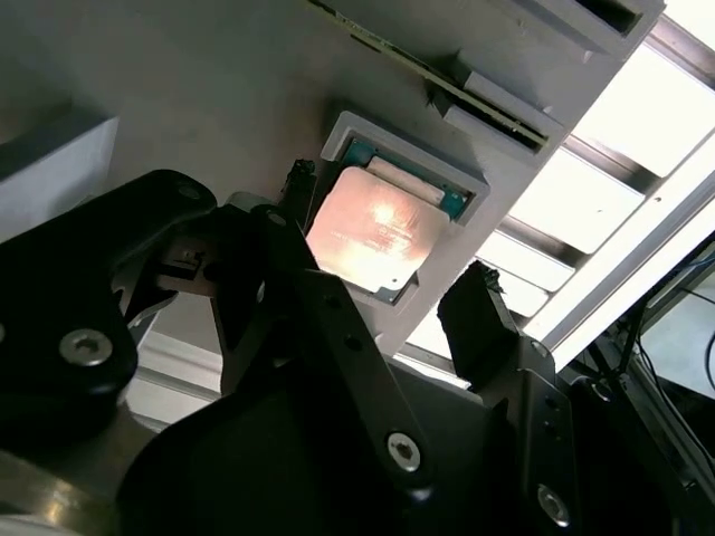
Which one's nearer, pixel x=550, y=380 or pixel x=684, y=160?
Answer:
Pixel x=550, y=380.
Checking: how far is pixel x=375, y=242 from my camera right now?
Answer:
16.1 centimetres.
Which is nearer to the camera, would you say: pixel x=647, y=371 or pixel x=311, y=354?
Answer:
Pixel x=311, y=354.
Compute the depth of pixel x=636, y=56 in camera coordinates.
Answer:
14.5 centimetres.
